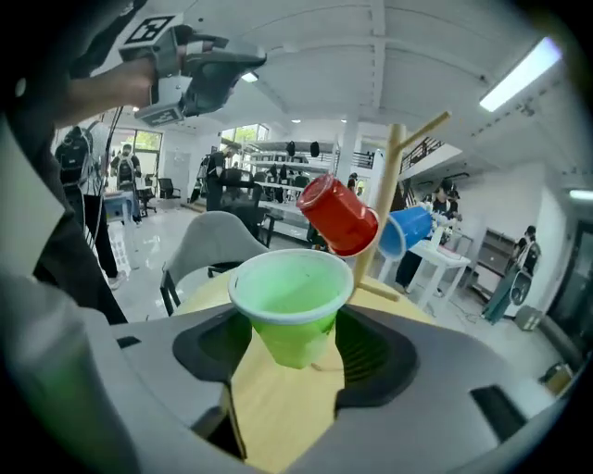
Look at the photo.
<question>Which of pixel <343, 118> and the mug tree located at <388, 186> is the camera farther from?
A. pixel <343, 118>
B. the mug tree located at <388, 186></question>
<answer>A</answer>
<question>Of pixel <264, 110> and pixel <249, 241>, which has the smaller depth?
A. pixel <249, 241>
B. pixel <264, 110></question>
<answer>A</answer>
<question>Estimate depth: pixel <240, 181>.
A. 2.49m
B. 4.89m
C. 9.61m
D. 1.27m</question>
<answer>D</answer>
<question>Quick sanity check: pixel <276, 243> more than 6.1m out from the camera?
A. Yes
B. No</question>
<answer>B</answer>
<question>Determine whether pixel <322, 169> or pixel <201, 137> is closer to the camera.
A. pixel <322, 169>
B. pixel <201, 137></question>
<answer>A</answer>
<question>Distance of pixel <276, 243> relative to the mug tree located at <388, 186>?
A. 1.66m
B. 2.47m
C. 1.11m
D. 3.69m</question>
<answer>B</answer>
